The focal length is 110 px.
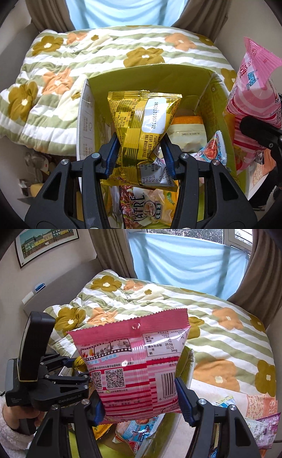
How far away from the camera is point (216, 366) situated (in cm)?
47.6

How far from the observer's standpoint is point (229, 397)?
0.212m

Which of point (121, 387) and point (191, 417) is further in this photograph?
point (121, 387)

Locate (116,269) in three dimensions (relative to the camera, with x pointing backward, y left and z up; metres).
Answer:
(-1.177, 0.308, 0.941)

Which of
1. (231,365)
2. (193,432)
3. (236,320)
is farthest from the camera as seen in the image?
(236,320)

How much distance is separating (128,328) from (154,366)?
38mm

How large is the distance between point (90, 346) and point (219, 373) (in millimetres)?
587

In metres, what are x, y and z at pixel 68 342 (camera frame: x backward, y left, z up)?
(-0.685, 0.524, 0.018)

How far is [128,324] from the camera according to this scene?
0.304 feet

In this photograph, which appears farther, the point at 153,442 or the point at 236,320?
the point at 236,320

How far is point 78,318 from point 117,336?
849 millimetres

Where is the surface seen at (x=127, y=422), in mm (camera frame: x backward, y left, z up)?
(-172, 27, -146)

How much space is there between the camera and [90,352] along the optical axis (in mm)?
88

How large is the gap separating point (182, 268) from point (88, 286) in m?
1.035

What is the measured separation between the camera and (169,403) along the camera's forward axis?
3.41 inches

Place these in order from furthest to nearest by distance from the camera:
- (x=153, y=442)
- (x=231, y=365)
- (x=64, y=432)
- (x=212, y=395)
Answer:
(x=231, y=365) > (x=212, y=395) > (x=153, y=442) > (x=64, y=432)

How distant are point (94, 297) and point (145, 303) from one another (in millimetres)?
448

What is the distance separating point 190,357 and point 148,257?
138.5 centimetres

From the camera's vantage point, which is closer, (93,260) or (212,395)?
(212,395)

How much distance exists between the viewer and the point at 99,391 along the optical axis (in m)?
0.078

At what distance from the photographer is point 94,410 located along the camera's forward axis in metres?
0.066

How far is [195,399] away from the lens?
0.072m

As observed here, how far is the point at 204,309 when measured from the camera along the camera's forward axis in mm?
748
